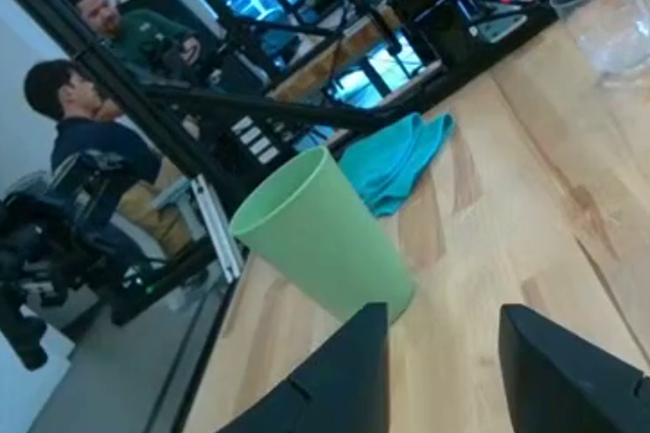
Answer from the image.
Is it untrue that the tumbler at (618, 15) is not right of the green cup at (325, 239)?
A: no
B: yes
B
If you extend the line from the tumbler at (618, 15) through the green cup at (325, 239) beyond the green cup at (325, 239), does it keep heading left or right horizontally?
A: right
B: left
B
